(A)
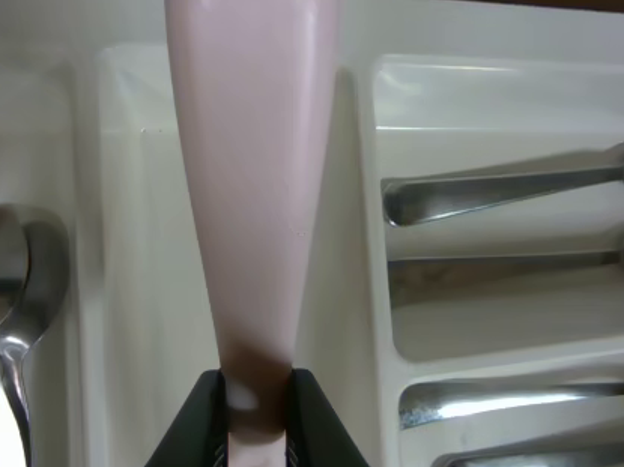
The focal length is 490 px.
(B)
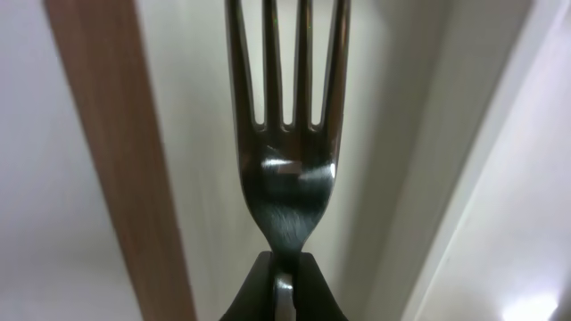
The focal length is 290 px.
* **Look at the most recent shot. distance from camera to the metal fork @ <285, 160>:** 80 millimetres
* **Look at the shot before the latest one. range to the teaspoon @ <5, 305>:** 148 millimetres
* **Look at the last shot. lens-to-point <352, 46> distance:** 125 millimetres
